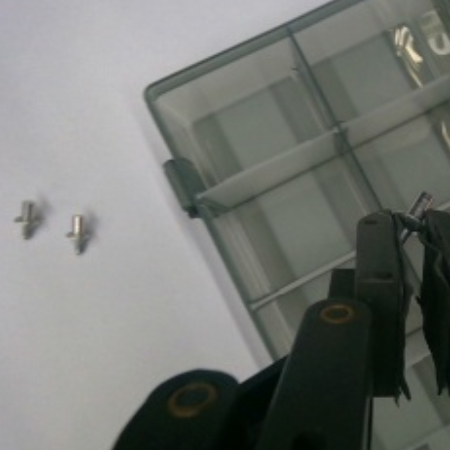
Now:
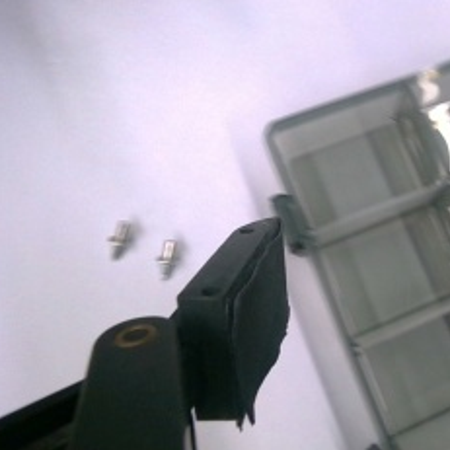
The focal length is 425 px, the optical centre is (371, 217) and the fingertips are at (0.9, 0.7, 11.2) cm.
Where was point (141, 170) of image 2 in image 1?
[40, 147]
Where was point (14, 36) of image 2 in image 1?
out of view
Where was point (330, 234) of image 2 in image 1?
[227, 194]
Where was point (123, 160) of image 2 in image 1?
[21, 138]
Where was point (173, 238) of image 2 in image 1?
[80, 212]
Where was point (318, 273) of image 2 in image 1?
[212, 237]
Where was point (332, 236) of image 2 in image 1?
[234, 196]
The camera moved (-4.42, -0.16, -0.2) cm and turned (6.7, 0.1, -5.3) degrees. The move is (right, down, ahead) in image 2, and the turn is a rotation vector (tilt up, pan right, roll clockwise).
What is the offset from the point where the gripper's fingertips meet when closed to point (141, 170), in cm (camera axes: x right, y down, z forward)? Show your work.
Same point in image 1: (40, 147)
Lens distortion: small
Corrected for the turn = (40, 147) rotated by (-6.7, -0.1, 5.3) degrees = (50, 167)
Disparity in x = 50 - 141 = -91 px
Pixels from centre = 50 - 371 = -321 px
Depth = (focal length * move right - pixels from centre * move ahead) / disparity = (425 * (-4.42) - (-321) * (-0.2)) / (-91) = (-1878.5 - 64.2) / (-91) = -1942.7 / (-91) = 21.3 cm
Right of the camera = (x - centre x) * depth / focal length = (141 - 371) * 21.3 / 425 = -11.5 cm
Down from the camera = (y - centre y) * depth / focal length = (170 - 217) * 21.3 / 425 = -2.4 cm
Offset = (right, down, depth) - fingertips = (-11.5, -2.4, 21.3) - (0.9, 0.7, 11.2) = (-12.4, -3.1, 10.1) cm
Between the fingers? no
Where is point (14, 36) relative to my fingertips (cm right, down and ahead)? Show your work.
Same point in image 1: out of view, so can't triangulate
Estimated depth ≈ 21.9 cm
Right of the camera ≈ -18.6 cm
Down from the camera ≈ -9.5 cm
Offset = (right, down, depth) - fingertips = (-18.6, -9.5, 21.9) - (0.9, 0.7, 11.2) = (-19.5, -10.2, 10.7) cm
Between the fingers? no
